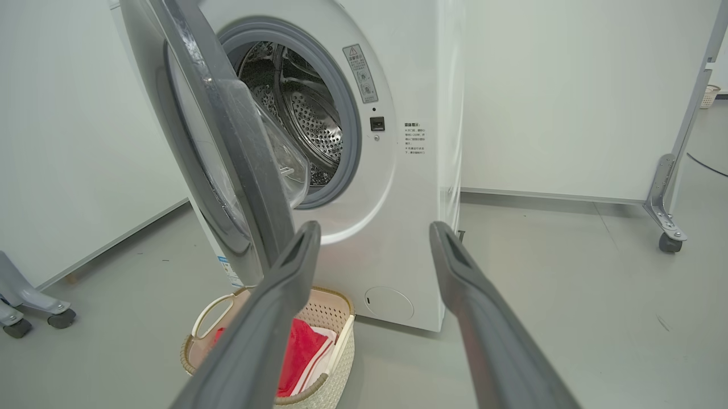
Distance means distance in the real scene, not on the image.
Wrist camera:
The distance separating point column 335, row 41 and point column 300, row 389 is roughly 57.1 cm.
Relative to the camera, point column 518, row 89 sits at a depth of 79.8 cm.
Point column 347, row 202 has a depth from the camera of 51.5 cm.
Of the pair point column 74, row 237 and point column 300, row 389, the one farther out is point column 74, row 237.
The range from the camera to point column 114, row 366 is 62.6 cm.
Between point column 335, row 41 and point column 629, row 161, the object deeper in the scene is point column 629, row 161.
